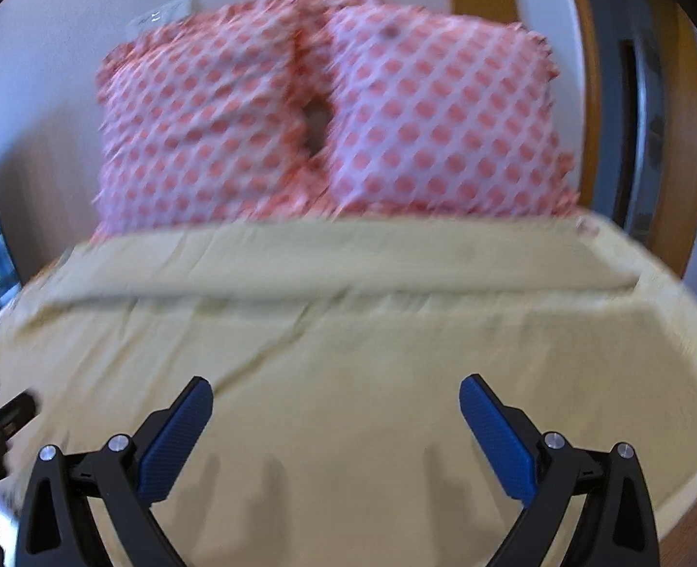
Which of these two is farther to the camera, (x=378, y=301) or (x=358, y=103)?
(x=358, y=103)

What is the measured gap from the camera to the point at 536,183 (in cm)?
36.3

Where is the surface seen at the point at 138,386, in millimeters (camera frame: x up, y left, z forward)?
(-71, 149, 164)

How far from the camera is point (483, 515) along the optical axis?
0.091 metres

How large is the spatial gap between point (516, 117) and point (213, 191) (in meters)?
0.472

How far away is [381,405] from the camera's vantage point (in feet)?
0.510

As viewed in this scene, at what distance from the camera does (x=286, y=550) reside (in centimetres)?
8.7

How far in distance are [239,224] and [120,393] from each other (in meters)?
0.262

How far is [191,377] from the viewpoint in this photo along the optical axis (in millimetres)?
174

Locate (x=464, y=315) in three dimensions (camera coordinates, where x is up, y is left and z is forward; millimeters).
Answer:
(-24, -90, 218)

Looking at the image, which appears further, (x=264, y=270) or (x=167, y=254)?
(x=167, y=254)

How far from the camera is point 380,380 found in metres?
0.170

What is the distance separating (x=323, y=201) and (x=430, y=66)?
0.869 feet

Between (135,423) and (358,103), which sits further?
(358,103)

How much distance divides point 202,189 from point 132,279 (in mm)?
200

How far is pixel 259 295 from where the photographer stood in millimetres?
243

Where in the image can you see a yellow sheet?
(669, 290)

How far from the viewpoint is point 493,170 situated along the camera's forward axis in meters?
0.362
